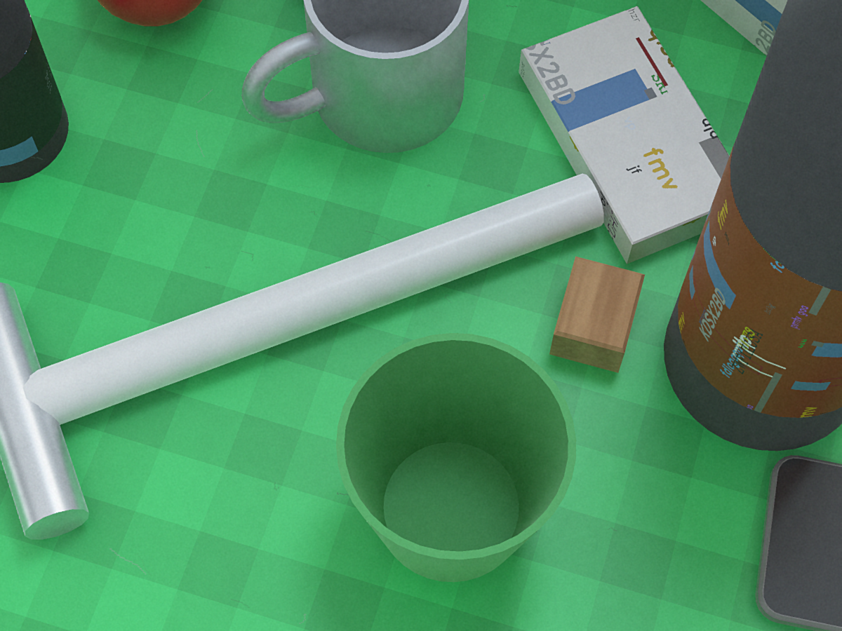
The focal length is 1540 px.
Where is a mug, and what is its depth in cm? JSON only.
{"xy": [372, 82], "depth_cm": 66.5}
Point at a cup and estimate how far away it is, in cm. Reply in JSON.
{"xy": [455, 452], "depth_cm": 65.2}
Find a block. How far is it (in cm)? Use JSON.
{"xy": [596, 314], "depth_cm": 65.7}
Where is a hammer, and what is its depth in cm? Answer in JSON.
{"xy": [242, 335], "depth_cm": 65.4}
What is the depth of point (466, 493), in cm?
64.5
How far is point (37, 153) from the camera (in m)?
0.701
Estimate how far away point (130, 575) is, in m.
0.633
